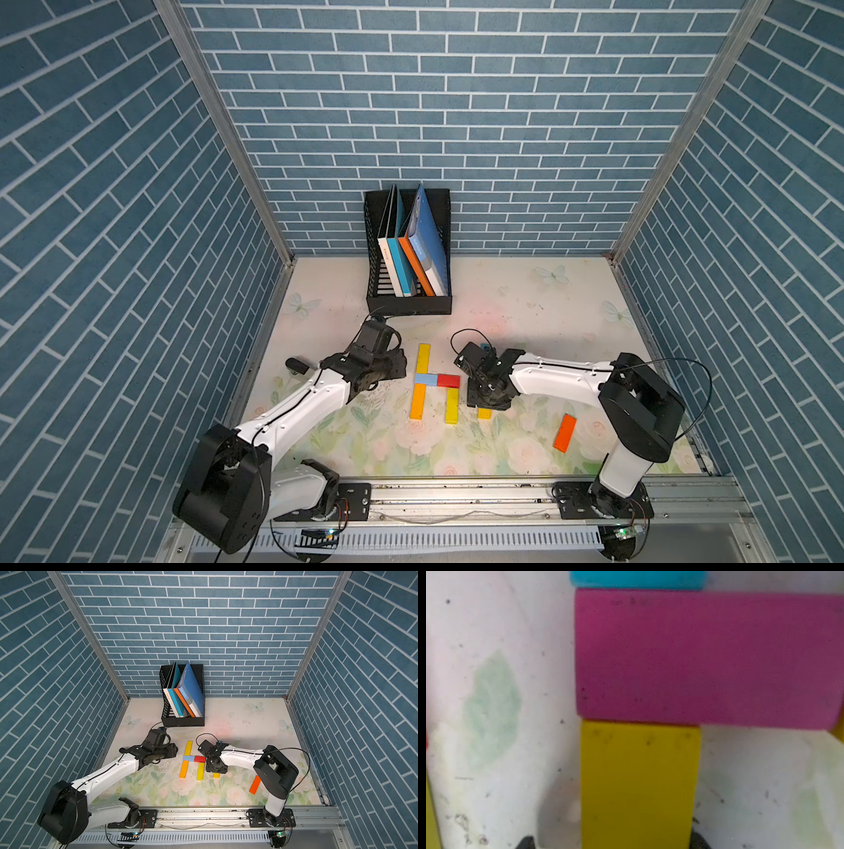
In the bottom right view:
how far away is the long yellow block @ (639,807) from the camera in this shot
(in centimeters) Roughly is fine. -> 8 cm
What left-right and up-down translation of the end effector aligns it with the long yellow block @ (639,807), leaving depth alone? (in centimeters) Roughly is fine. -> right: 1 cm, up: 3 cm
